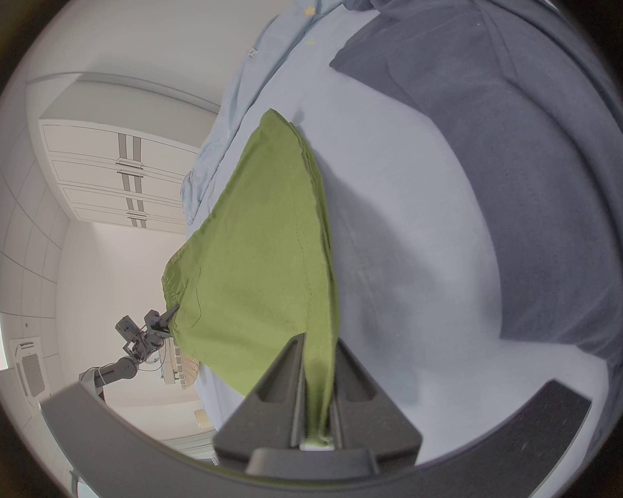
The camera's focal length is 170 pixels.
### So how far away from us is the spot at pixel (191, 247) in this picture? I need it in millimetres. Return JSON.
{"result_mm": 268}

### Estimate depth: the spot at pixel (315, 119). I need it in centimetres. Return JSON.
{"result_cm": 14.8}

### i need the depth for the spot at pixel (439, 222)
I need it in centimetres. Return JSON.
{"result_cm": 7.0}

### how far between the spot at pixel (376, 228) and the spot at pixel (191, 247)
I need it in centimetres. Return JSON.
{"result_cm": 30.4}

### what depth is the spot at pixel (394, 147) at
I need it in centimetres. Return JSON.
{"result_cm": 8.9}

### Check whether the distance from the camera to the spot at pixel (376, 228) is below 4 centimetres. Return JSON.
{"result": false}

